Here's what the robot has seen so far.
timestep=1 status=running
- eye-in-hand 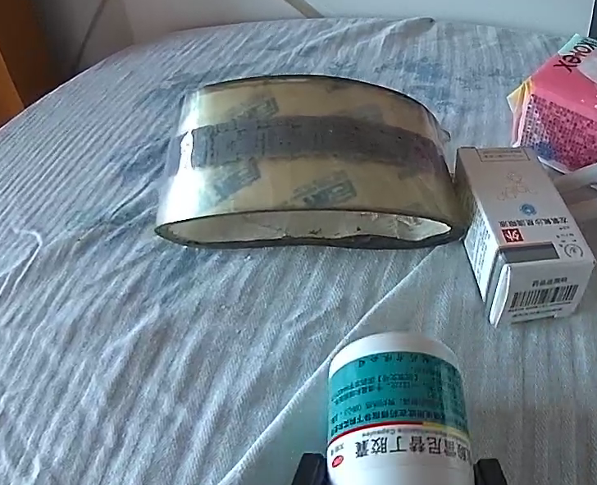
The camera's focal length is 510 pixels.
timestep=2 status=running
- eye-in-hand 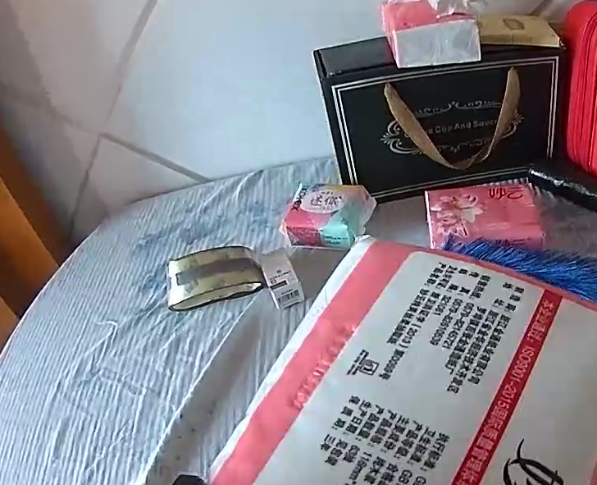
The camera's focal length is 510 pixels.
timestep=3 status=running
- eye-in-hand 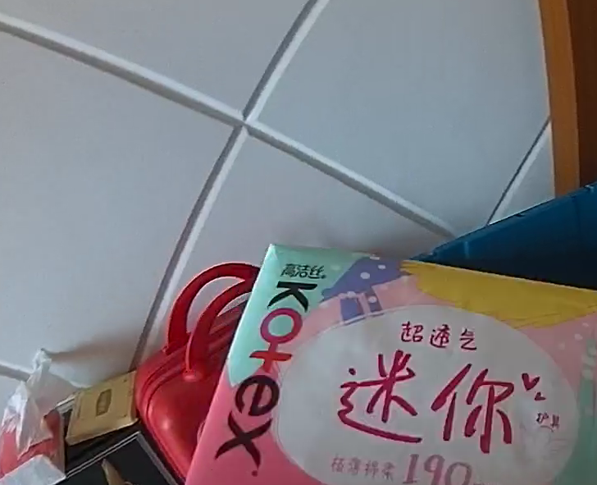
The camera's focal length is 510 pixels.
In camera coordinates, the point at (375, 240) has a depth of 0.738 meters.
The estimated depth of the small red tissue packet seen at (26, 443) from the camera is 0.510 meters.
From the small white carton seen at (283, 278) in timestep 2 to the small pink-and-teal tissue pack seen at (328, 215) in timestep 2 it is 0.090 meters.
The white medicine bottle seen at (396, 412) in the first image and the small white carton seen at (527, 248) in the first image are 0.072 meters apart.
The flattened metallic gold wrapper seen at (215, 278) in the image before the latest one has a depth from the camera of 0.529 meters.
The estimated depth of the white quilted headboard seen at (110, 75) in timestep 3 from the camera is 0.562 meters.
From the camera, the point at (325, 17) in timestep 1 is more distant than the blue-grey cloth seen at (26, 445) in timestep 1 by 0.254 meters.
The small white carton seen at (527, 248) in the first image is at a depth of 0.142 meters.
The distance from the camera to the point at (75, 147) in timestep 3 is 0.575 meters.
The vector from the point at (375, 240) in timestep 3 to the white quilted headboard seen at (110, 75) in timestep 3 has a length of 0.437 meters.
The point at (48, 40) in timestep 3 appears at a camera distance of 0.523 meters.
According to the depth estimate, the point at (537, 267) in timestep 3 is 0.537 meters from the camera.
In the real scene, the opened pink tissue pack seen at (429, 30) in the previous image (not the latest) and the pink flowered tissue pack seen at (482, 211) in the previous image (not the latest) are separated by 0.194 meters, point to point.
